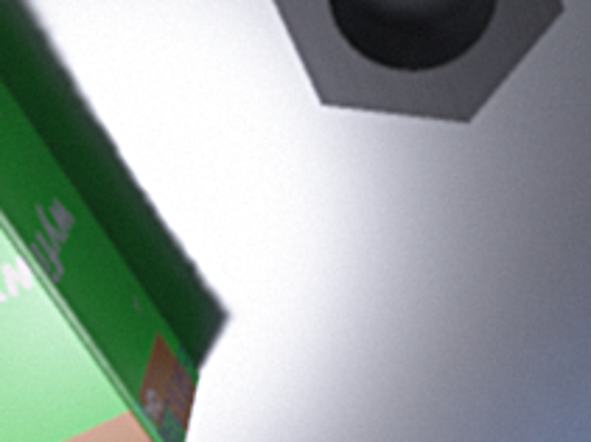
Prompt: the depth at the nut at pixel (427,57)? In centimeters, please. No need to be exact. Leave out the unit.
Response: 21

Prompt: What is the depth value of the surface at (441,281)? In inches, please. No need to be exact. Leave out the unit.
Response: 9

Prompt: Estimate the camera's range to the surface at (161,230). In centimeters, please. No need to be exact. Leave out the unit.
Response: 24

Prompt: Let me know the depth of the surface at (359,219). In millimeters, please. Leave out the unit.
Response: 233

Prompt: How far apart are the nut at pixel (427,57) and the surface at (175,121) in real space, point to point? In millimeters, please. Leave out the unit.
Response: 46

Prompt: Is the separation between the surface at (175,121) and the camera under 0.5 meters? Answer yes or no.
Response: yes

